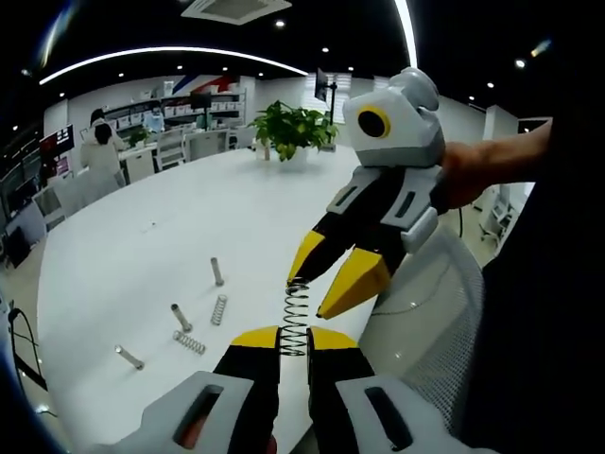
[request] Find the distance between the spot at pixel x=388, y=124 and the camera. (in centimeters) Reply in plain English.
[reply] Measured from the camera, the spot at pixel x=388, y=124 is 11.5 cm away.
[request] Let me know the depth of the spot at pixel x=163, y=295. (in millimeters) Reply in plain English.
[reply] The spot at pixel x=163, y=295 lies at roughly 290 mm from the camera.
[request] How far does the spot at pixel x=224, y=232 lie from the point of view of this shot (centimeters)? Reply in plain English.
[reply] From where the picture was taken, the spot at pixel x=224, y=232 is about 46.5 cm away.
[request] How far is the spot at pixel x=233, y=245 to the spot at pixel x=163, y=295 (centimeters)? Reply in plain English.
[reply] The segment joining the spot at pixel x=233, y=245 and the spot at pixel x=163, y=295 has a length of 19.1 cm.
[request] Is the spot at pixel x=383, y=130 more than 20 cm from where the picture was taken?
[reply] no
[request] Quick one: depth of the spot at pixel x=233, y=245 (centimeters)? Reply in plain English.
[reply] The spot at pixel x=233, y=245 lies at roughly 42.6 cm from the camera.
